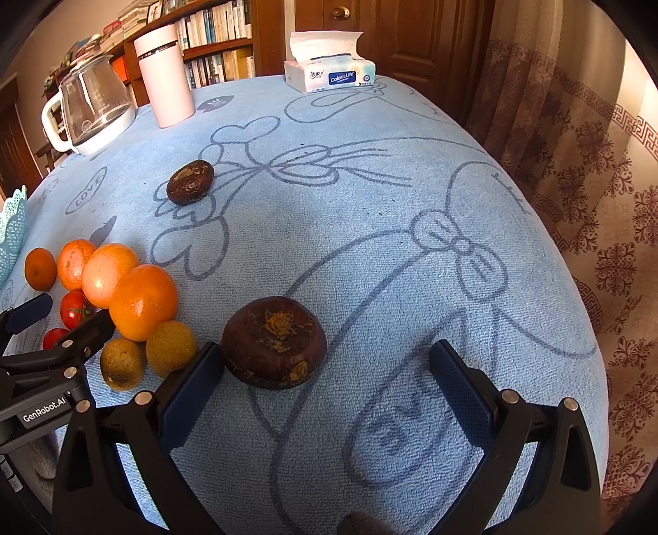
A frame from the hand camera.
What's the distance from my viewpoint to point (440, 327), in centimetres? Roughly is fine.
11 centimetres or so.

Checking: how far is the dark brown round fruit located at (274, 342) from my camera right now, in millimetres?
Looks like 89 millimetres.

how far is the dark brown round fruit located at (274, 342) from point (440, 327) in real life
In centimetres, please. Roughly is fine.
I get 8 centimetres.

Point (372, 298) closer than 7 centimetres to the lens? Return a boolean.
False

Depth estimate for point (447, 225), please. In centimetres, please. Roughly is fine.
Point (447, 225) sits about 15 centimetres away.

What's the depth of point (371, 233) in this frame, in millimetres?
Roughly 149 millimetres from the viewpoint.

